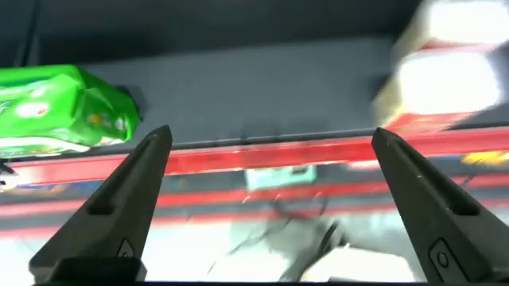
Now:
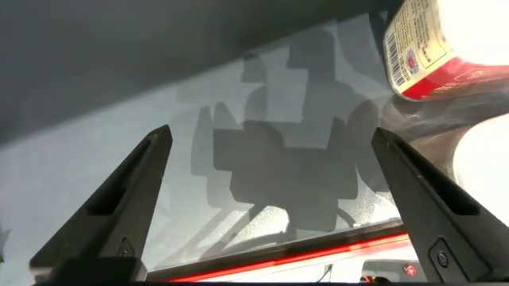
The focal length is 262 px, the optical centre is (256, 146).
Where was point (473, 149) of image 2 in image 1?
[441, 62]
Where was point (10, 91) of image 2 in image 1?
[173, 26]
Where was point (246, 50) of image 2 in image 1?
[329, 35]
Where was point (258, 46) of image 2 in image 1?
[336, 35]
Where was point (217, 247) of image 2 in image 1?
[298, 129]
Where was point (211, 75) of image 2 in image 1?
[308, 43]
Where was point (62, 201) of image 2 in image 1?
[197, 91]
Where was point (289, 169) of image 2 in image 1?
[344, 96]
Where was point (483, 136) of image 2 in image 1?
[445, 58]
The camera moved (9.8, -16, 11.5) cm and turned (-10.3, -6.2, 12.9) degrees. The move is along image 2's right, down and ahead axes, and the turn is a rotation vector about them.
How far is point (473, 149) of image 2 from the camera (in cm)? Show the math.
Same point in image 1: (441, 62)
Lens distortion: small
With the camera's turn undone = (441, 62) rotated by (10.3, 6.2, -12.9) degrees = (474, -57)
Shift in y = -57 − 149 = -206 px
Pixels from centre = -57 − 146 = -203 px
Depth = (focal length × move down − pixels from centre × move ahead) ÷ shift = (262 × (-16) − (-203) × 11.5) ÷ (-206) = (-4192 − (-2334.5)) ÷ (-206) = -1857.5 ÷ (-206) = 9.0 cm
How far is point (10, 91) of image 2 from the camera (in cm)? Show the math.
Same point in image 1: (173, 26)
Lens distortion: small
With the camera's turn undone = (173, 26) rotated by (10.3, 6.2, -12.9) degrees = (165, -10)
Shift in x = 165 − 10 = 155 px
Pixels from centre = 165 − 256 = -91 px
Depth = (focal length × move right − pixels from centre × move ahead) ÷ shift = (262 × 9.8 − (-91) × 11.5) ÷ 155 = (2567.6 − (-1046.5)) ÷ 155 = 3614.1 ÷ 155 = 23.3 cm
